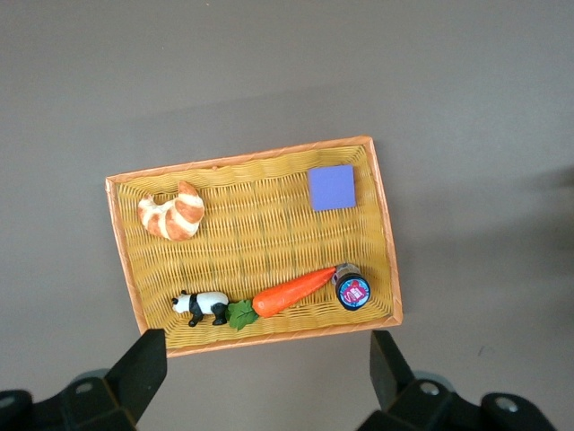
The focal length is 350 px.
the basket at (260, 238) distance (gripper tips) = 40.4 centimetres.
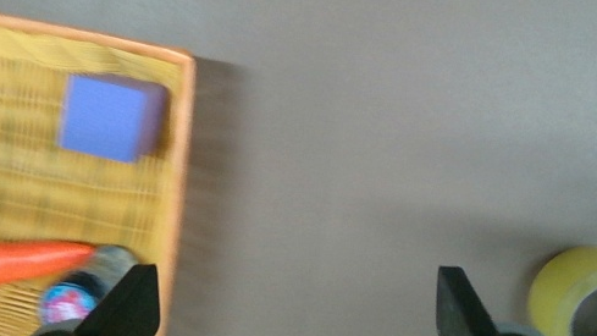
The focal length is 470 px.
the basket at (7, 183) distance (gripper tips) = 40.3 centimetres.
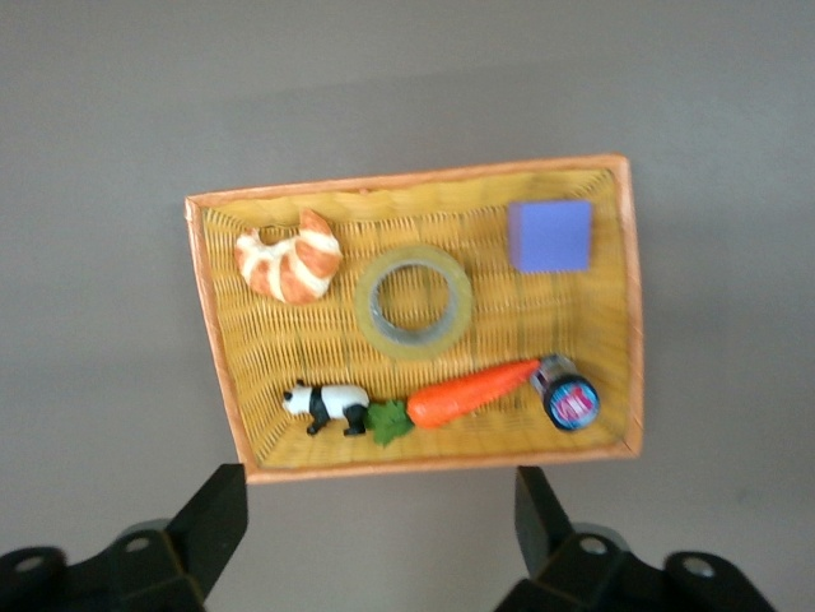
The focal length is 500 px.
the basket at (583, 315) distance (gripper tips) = 38.9 centimetres.
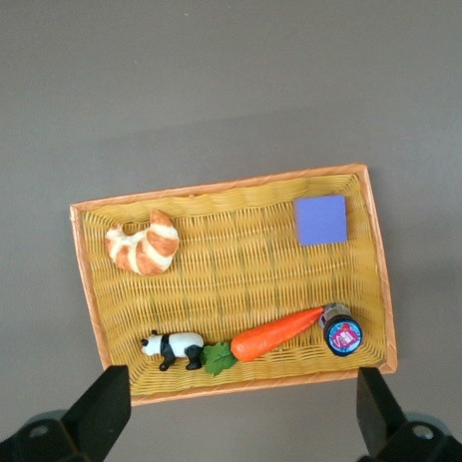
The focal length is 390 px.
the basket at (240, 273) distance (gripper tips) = 40.4 centimetres.
